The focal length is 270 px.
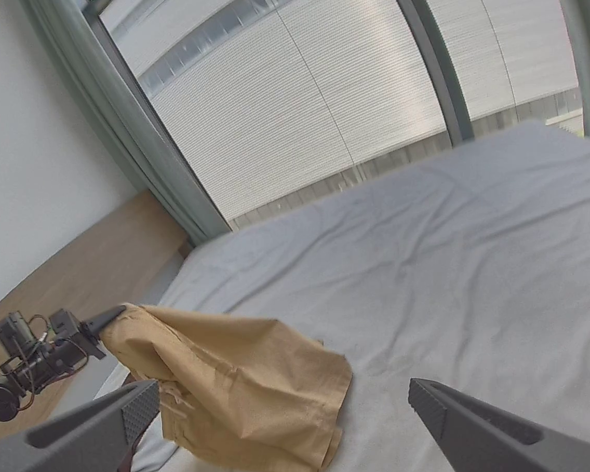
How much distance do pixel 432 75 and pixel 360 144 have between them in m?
0.490

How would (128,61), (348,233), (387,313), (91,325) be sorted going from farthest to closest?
(128,61) → (348,233) → (387,313) → (91,325)

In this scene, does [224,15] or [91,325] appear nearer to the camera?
[91,325]

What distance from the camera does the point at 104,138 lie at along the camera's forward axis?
1.307m

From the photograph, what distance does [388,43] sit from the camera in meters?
1.086

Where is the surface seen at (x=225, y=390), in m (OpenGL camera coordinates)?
(-0.121, -0.269, -0.419)

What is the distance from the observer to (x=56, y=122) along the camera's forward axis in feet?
3.470

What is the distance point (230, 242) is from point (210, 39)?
3.537 ft

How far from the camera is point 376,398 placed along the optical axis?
0.402 metres

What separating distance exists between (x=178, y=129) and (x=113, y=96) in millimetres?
406

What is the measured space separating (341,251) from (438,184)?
0.443m

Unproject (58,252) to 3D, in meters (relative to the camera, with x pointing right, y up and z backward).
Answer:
(-0.979, -0.057, -0.878)

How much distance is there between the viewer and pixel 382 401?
1.282ft

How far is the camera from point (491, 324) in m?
0.399

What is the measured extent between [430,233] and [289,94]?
0.985 m

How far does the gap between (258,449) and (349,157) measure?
4.280 feet

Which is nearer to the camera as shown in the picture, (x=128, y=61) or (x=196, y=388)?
(x=196, y=388)

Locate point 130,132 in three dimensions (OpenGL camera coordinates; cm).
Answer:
(-88.3, 56.7, -125.6)

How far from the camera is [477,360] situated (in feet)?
1.186

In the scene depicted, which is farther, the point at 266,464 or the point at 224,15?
the point at 224,15

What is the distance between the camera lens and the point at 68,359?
0.317 meters

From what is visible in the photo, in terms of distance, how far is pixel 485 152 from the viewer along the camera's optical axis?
3.028 feet

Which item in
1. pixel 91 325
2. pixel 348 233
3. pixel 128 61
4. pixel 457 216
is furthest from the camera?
pixel 128 61
